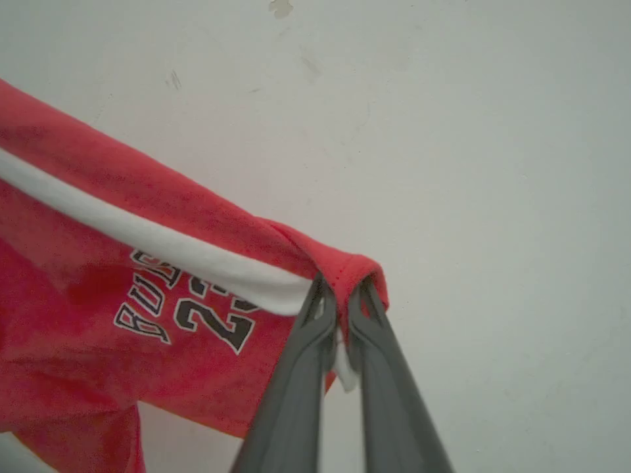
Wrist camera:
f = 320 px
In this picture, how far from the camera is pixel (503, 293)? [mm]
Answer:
~242 millimeters
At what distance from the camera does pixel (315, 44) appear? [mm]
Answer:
~256 millimeters
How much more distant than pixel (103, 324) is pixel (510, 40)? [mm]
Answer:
~41 millimeters
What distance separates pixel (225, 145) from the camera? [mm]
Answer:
~264 millimeters
